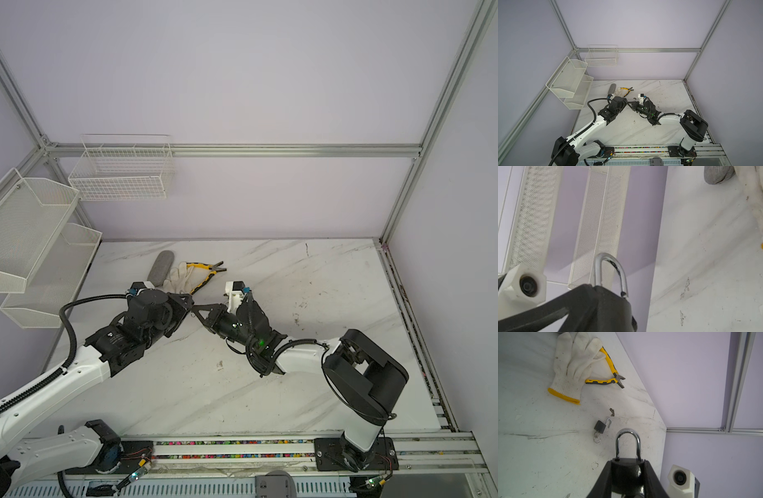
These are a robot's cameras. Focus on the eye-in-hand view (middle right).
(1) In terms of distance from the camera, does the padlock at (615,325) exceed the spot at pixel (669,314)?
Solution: Nope.
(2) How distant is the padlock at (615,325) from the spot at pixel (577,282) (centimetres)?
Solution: 46.6 centimetres.
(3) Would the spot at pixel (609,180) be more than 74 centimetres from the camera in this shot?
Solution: Nope.
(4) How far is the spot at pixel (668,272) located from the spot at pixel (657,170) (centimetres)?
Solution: 33.3 centimetres.
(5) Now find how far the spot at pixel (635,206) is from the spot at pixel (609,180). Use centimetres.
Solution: 19.7 centimetres.
